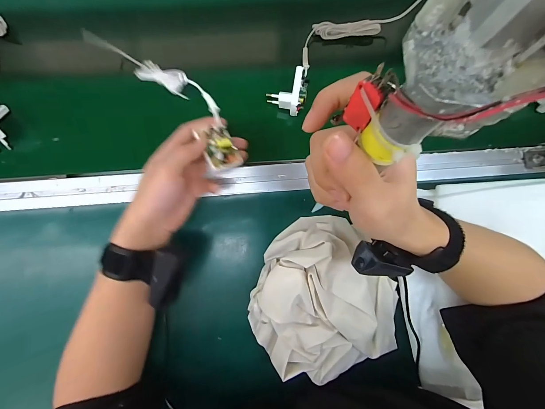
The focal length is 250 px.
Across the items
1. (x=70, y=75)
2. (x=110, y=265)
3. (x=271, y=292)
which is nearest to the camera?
(x=110, y=265)

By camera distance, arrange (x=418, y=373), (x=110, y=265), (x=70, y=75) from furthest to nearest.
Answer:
(x=70, y=75), (x=418, y=373), (x=110, y=265)

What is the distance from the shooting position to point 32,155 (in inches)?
15.74

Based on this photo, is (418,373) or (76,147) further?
(76,147)

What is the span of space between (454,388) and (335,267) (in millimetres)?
205

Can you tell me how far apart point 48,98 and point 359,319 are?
578mm

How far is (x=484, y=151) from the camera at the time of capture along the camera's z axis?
390 millimetres

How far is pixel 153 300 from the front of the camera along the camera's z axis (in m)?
0.276

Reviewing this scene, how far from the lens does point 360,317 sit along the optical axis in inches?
13.24

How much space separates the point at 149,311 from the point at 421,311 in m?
0.352

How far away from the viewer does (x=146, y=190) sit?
263 millimetres

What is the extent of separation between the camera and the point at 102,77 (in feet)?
1.500

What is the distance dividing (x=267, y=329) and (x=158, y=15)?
1.669 ft

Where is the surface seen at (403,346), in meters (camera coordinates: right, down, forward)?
(0.187, 0.202, 0.361)

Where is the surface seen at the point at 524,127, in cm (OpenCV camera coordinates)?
(46.0, -14.1, 46.4)

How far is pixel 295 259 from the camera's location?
33.0cm

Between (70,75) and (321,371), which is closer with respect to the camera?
(321,371)

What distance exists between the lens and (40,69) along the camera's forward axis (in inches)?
15.74

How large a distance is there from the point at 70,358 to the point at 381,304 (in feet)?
1.218

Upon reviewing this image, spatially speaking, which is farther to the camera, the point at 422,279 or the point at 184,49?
the point at 184,49

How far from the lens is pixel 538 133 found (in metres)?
0.454

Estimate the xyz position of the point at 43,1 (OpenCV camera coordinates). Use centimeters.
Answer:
(-34.8, -30.7, 38.5)

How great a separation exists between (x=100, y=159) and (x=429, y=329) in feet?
2.008
